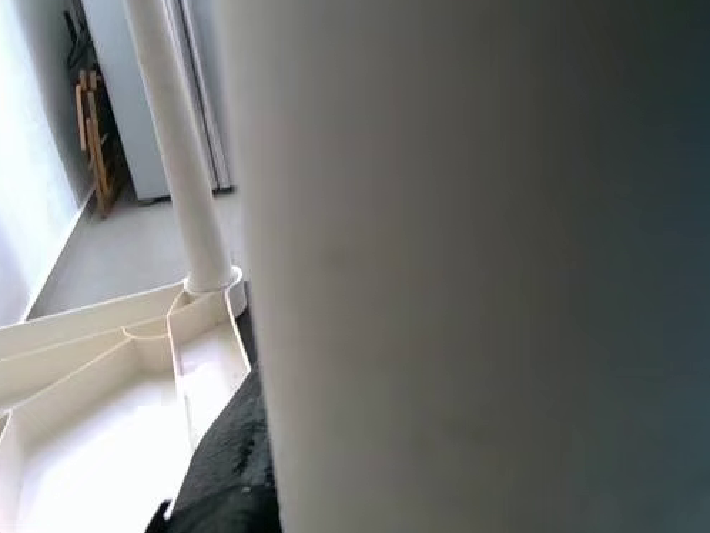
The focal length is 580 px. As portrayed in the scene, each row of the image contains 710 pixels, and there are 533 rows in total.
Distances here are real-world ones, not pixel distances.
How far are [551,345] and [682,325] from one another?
0.039 feet

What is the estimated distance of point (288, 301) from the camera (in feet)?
0.216

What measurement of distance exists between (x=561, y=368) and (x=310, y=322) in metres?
0.026

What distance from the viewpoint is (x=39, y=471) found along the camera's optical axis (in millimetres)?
409

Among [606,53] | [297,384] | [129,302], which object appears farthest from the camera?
[129,302]

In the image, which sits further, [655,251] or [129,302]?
[129,302]

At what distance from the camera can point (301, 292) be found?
2.52 inches

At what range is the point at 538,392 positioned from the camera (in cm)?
5.5

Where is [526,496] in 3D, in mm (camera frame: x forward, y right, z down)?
(60, 18, 24)

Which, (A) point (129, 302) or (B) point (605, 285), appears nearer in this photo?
(B) point (605, 285)

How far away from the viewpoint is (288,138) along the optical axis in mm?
64

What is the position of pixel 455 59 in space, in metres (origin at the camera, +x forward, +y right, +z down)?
(0.049, 0.009, -0.018)

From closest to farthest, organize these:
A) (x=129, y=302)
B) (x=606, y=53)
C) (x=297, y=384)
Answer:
(x=606, y=53) → (x=297, y=384) → (x=129, y=302)

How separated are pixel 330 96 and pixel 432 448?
37 mm

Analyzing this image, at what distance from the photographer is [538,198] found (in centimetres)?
5.0

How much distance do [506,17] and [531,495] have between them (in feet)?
0.154

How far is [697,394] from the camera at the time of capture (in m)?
0.054

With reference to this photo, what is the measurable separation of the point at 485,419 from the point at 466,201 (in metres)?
0.022

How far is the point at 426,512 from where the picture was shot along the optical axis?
0.064m

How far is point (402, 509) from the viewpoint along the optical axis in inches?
2.56

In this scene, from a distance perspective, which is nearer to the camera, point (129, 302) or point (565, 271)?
point (565, 271)

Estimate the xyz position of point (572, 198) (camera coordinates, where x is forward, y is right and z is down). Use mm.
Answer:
(49, 19, -6)
